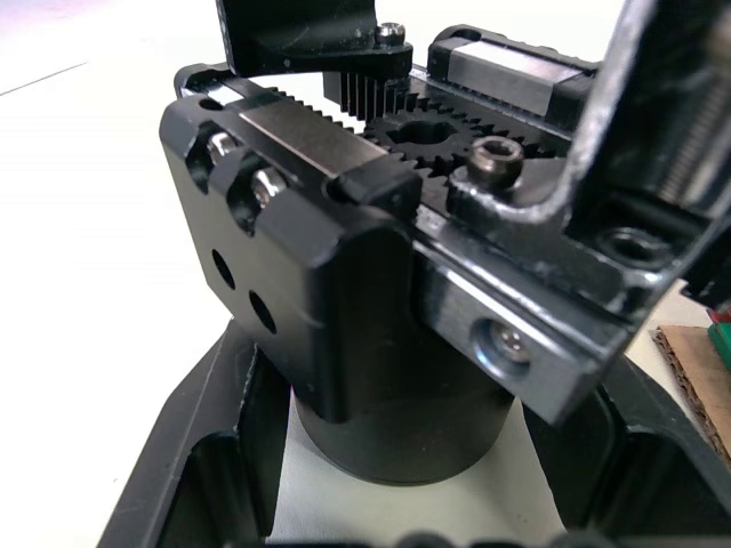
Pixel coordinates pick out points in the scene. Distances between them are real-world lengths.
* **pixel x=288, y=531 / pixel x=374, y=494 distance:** 0.017 m.
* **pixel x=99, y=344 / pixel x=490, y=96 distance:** 0.104 m.
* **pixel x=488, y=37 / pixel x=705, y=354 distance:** 0.091 m.
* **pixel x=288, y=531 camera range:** 0.084 m.
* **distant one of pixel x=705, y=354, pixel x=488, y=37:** Pixel x=705, y=354.
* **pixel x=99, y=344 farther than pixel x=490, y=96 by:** 0.040 m.
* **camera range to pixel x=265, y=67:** 0.070 m.
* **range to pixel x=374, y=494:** 0.088 m.
